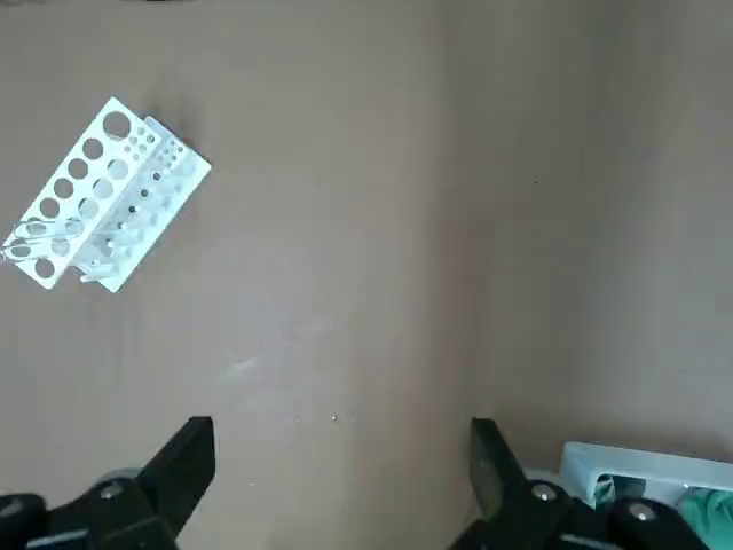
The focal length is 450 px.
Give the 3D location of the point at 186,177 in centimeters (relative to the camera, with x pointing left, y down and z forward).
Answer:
(23.9, -13.7, 57.9)

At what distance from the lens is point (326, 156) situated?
1.913 ft

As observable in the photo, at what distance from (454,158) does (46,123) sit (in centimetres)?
53.6

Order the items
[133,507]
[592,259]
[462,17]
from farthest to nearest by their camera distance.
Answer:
[592,259] → [462,17] → [133,507]

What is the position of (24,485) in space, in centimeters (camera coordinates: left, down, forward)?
(50.3, 29.9, 64.6)

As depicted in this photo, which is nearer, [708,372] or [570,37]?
[570,37]

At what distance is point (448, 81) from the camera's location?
571 millimetres

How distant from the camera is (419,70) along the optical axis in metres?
0.57

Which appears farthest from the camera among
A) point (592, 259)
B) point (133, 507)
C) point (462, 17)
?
point (592, 259)

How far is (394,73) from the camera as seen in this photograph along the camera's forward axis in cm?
56.9

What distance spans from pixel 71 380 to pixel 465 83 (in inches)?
26.68

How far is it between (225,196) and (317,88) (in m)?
0.19

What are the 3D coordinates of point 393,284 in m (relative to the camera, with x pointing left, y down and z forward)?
(-0.034, 0.005, 0.607)

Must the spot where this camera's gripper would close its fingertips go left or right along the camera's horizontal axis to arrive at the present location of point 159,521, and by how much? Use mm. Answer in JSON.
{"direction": "left", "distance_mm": 30}

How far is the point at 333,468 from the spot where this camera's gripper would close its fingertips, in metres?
0.54

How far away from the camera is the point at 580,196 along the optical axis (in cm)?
59.1

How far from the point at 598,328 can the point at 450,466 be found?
288 mm

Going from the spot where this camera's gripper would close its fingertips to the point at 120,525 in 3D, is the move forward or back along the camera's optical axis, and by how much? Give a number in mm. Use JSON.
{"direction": "back", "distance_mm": 73}

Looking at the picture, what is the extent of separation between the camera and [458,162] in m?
0.58

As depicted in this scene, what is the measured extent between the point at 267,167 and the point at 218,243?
0.12 m

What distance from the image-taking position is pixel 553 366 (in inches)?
24.55

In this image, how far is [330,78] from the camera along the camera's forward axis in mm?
570

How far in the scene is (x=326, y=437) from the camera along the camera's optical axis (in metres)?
0.64

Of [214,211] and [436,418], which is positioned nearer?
[214,211]

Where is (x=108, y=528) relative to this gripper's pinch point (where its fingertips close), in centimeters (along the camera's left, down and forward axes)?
(4.0, -0.4, -7.4)

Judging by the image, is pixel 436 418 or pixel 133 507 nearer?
pixel 133 507

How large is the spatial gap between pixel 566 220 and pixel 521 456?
34.2cm
